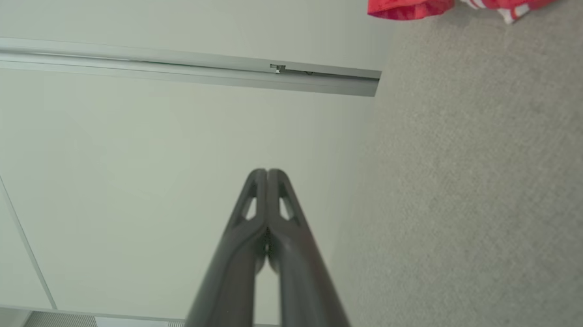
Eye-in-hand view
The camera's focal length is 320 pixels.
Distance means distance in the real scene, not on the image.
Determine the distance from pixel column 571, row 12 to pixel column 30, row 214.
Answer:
1237 mm
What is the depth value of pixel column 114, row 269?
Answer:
1074 mm
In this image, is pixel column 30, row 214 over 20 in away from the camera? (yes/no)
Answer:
yes
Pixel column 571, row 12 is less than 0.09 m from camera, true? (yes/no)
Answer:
no
